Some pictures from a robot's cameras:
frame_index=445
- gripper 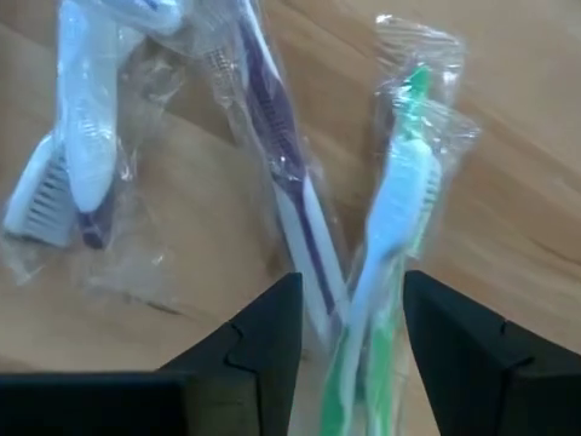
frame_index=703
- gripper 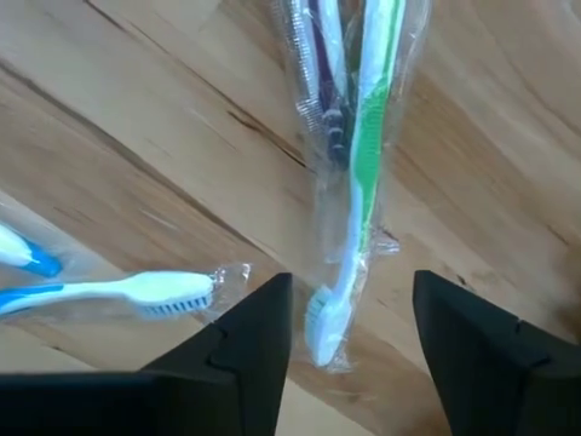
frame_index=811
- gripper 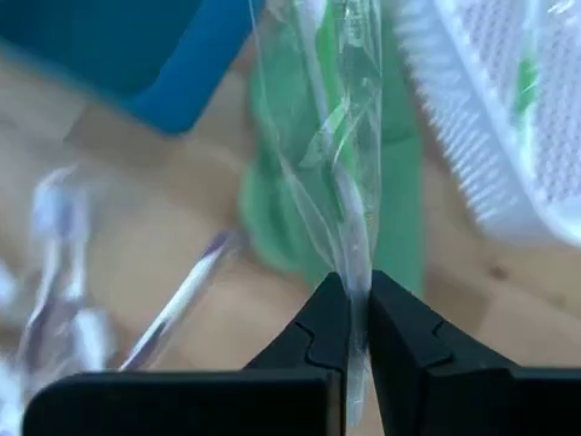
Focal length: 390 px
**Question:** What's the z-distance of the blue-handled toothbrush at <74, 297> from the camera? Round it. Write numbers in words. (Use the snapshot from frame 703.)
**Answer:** Sixteen centimetres.

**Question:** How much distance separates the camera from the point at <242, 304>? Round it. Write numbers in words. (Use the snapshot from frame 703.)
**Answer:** Eight centimetres.

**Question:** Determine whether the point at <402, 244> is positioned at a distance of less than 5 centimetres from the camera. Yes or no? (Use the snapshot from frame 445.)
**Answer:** No.

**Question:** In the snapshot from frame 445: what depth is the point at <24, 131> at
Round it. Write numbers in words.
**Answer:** Eleven centimetres.

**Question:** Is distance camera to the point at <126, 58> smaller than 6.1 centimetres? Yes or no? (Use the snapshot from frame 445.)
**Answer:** No.

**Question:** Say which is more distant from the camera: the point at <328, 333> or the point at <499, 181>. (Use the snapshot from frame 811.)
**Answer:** The point at <499, 181>.

